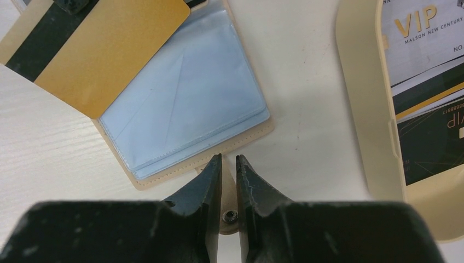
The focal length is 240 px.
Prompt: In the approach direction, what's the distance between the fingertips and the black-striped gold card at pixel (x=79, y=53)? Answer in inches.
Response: about 1.0 in

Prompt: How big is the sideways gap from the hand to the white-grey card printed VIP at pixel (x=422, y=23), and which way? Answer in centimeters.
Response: 11.6 cm to the right

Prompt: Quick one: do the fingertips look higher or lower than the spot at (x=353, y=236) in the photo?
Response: higher

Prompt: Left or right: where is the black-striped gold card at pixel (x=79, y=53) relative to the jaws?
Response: left

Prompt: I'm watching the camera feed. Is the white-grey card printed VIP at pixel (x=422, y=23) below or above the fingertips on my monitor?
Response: above

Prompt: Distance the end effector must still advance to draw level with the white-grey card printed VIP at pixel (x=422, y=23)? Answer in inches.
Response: about 2.2 in

